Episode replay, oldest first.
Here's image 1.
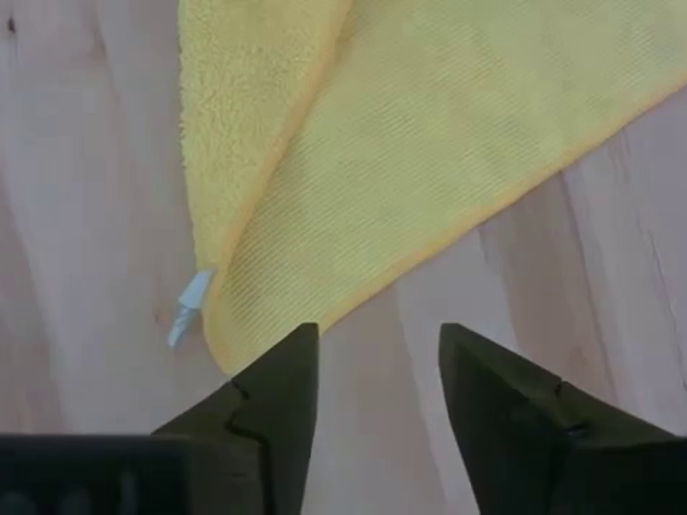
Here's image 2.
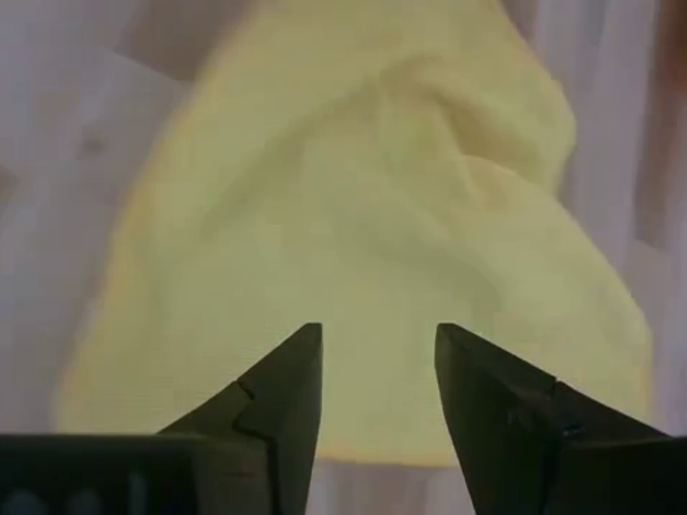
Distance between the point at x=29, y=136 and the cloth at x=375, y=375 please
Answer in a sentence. I'd say 19.2cm.
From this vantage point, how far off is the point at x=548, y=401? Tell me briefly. Approximately 6.7cm.
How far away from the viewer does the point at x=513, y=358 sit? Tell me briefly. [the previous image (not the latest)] Close to 8.5cm.
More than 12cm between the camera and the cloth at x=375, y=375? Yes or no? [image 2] yes
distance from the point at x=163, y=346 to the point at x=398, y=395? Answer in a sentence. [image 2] I get 11.1cm.
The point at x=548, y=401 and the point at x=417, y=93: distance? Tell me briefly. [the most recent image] Best guess: 21.7cm.
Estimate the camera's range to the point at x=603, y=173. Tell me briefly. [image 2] Roughly 29.6cm.
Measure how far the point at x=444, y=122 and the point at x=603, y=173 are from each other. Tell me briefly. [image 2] Straight line: 12.0cm.
